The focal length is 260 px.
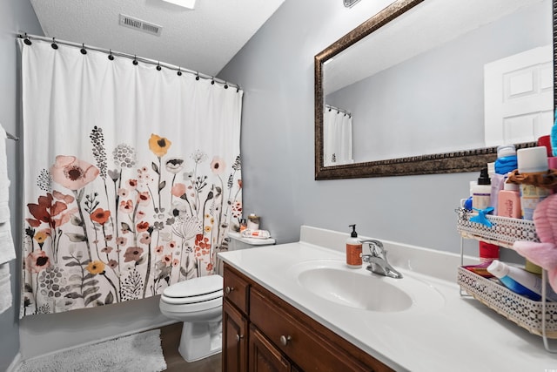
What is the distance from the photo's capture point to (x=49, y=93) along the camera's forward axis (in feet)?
5.36

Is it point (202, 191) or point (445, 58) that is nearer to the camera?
point (445, 58)

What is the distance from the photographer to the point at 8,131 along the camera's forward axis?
145 centimetres

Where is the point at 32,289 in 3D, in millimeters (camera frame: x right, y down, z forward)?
(-1537, 647, 1600)

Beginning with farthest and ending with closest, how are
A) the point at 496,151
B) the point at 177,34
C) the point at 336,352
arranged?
the point at 177,34, the point at 496,151, the point at 336,352

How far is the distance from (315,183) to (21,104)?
1871 millimetres

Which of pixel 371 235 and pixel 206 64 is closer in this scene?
pixel 371 235

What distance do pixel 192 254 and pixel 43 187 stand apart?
1.07 m

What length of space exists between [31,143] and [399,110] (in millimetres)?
2093

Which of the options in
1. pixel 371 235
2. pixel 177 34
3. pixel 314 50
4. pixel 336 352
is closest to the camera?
pixel 336 352

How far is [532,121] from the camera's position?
73 cm

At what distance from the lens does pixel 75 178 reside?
1.68 metres

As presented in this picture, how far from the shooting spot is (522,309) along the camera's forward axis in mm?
523

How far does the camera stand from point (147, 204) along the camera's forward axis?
1902mm

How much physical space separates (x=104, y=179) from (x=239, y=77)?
1.40m

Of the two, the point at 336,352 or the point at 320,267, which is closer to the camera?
the point at 336,352

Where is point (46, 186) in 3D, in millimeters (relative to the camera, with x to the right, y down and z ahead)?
(-1465, 5, 1616)

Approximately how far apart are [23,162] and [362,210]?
2018 mm

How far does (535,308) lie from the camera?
50cm

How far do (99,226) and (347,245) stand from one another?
166 cm

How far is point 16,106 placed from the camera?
1.57 meters

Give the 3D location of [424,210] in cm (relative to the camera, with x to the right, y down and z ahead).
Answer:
(56, 9, 98)

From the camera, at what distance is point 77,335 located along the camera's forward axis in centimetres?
184
